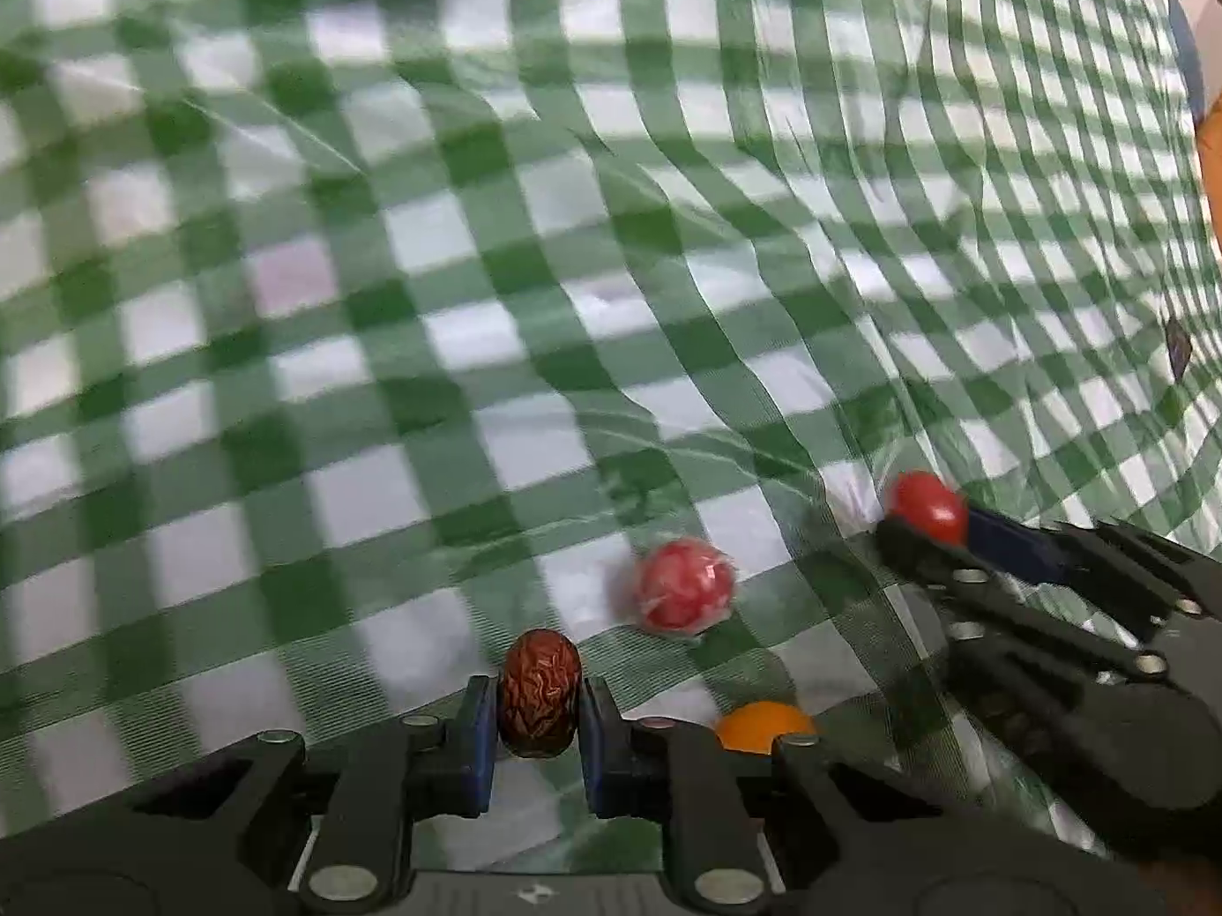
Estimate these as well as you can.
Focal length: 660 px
Input: If the arm must approach the mottled pink-red round fruit near (684, 583) from the side without crossing over the tomato near (927, 505) in the image, should it come from the right or left?
Output: left
Input: If the photo were a map with north at the top, would the tomato near (927, 505) be south of the wrinkled brown-red date near (540, 693)?
Output: no
Input: After a 90-degree counterclockwise rotation of the image, is the tomato near (927, 505) positioned below or above the wrinkled brown-red date near (540, 693)?
Output: above
Input: If the items were listed from top to bottom as they appear in the image, would the wrinkled brown-red date near (540, 693) come before the tomato near (927, 505)?
Output: no
